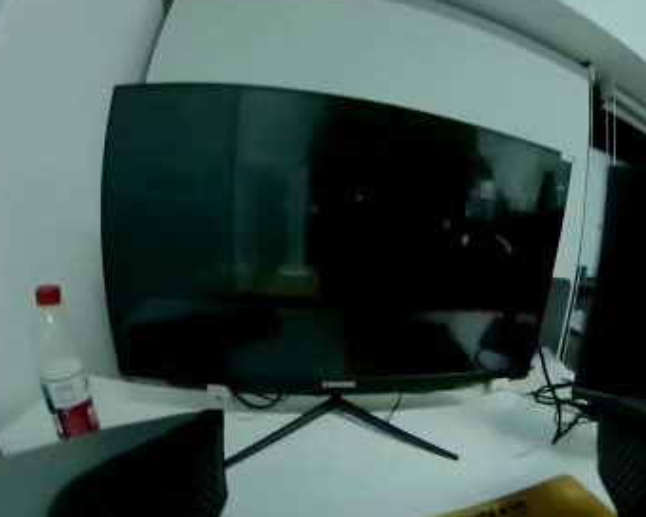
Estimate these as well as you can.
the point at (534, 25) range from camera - 546 mm.
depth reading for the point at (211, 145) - 309 mm.
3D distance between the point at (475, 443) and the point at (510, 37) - 1000 mm.
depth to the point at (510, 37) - 584 mm.
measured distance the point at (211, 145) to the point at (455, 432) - 518 mm.
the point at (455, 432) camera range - 378 mm.
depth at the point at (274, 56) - 599 mm.
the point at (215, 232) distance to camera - 327 mm.
